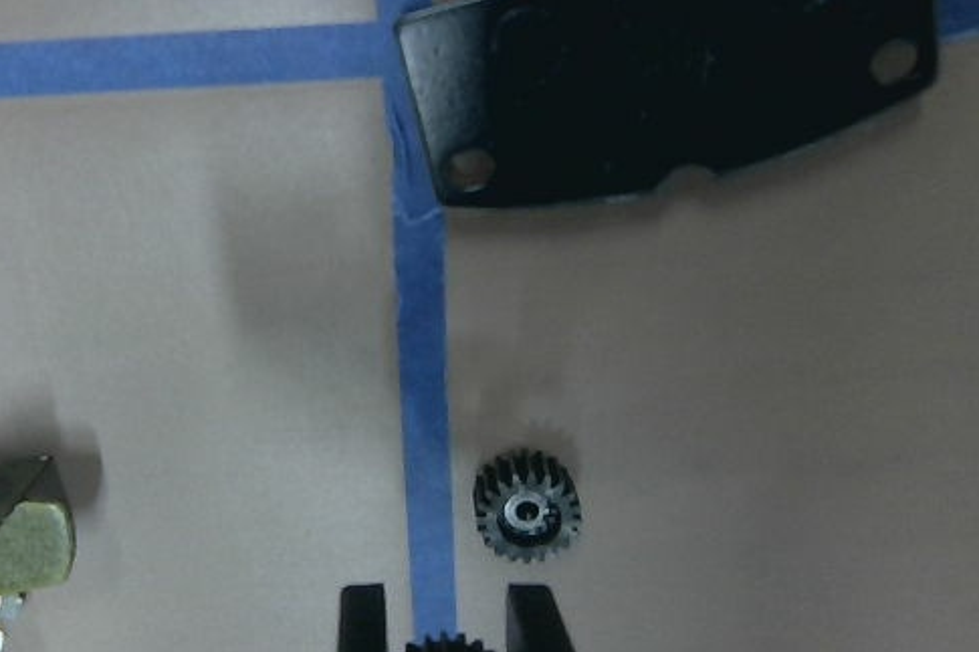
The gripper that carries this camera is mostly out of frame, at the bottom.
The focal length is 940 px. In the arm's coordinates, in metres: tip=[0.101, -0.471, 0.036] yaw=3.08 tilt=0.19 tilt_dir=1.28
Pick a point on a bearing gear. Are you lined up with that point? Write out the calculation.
Bearing gear: pixel (525, 499)
Spot straight below the gripper: (445, 642)
Error right in the image ≈ 0.017 m
Error up in the image ≈ 0.007 m
Image right, in the arm's axes = (cos(yaw), sin(yaw)) = (cos(3.08), sin(3.08)) = (-0.998, 0.062)
Image up, in the arm's axes = (-sin(yaw), cos(yaw)) = (-0.062, -0.998)
Move = error right * image right + error up * image up = 0.017 * (-0.998, 0.062) + 0.007 * (-0.062, -0.998) = (-0.017, -0.006) m
Target = tip + move = (0.101, -0.471) + (-0.017, -0.006) = (0.084, -0.477) m
Distance to move = sqrt((-0.017)^2 + (-0.006)^2) = 0.018 m
Lined up (within 0.02 m)? 0.018 < 0.02, so yes
